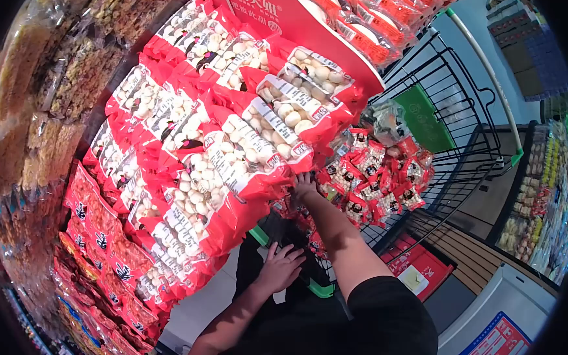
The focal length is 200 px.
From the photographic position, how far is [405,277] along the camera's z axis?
33.04 inches

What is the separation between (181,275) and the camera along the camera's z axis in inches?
7.46

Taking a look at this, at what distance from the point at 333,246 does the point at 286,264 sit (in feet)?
0.52

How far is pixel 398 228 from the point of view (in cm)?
117.4

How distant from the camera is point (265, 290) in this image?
1.452 feet

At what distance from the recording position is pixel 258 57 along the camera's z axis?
179 millimetres

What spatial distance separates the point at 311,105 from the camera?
160 millimetres

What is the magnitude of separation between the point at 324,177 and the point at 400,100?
40.2cm

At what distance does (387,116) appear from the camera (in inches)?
23.75

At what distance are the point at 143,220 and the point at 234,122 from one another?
0.15 m

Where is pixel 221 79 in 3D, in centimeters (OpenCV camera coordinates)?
(-6.2, -9.7, 17.5)

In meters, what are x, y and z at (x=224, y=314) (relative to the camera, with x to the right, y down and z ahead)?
(-0.142, 0.336, 0.388)

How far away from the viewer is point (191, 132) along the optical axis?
0.649ft

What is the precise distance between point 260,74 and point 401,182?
0.64 m

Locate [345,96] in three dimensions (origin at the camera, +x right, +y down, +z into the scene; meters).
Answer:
(0.053, -0.069, 0.156)

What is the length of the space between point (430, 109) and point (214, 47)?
65.6cm

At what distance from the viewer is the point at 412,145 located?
59.3 cm
